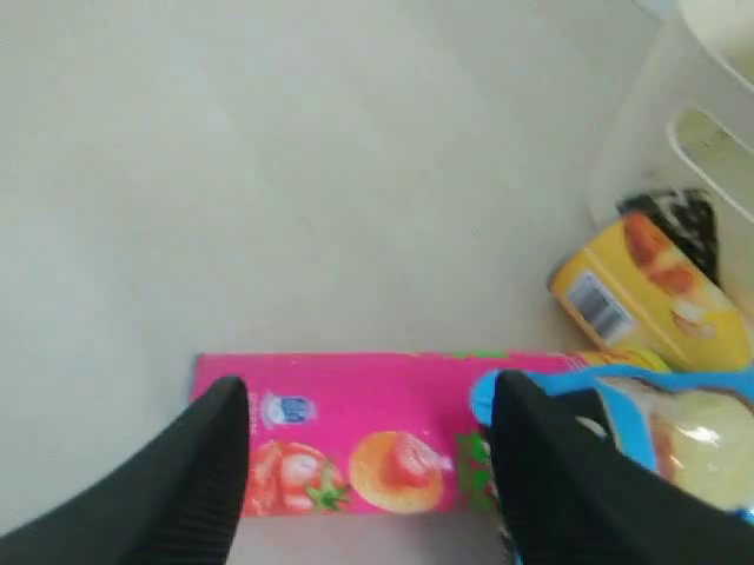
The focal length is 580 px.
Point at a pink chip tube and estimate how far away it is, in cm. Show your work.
Location: (377, 430)
Edge pixels: (386, 352), (387, 512)
Size in pixels = sqrt((387 - 386)^2 + (512 - 352)^2) = 160 px
Actual size ≈ 6.5 cm
Distance from the camera = focal length * actual size / size in pixels = 580 * 6.5 / 160 = 23.6 cm
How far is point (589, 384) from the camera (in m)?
0.212
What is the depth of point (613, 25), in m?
0.529
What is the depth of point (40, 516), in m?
0.261
